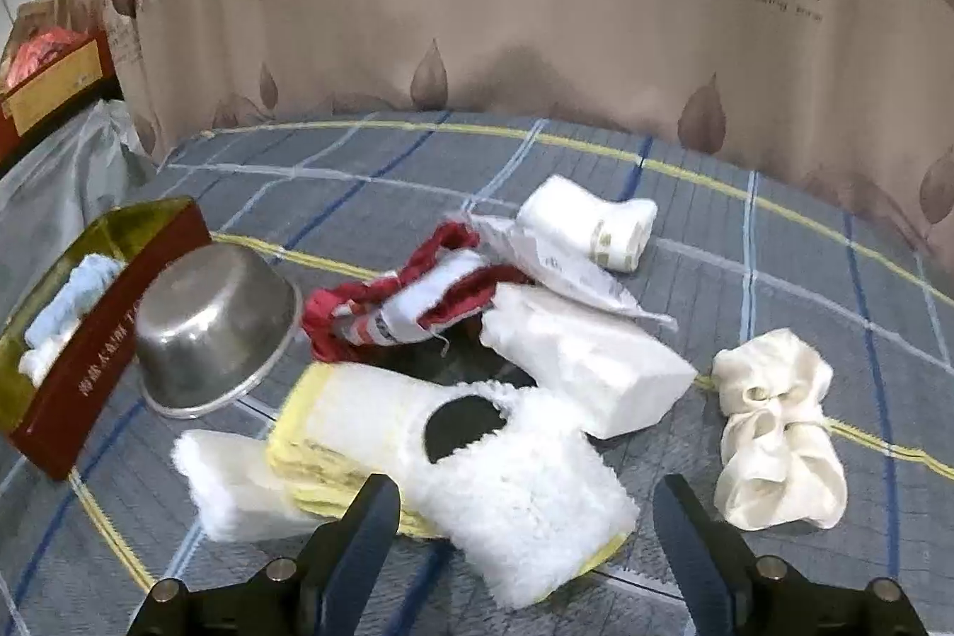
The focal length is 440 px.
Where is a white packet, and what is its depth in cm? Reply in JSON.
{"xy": [586, 361], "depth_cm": 15.6}
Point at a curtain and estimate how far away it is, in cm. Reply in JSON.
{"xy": [600, 15], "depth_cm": 29.1}
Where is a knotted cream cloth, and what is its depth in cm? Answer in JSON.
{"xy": [777, 432], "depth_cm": 15.4}
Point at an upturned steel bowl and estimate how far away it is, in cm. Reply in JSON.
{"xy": [211, 333], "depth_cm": 18.3}
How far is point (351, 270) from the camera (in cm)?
25.9
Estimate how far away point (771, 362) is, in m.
0.180
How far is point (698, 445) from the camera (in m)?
0.188
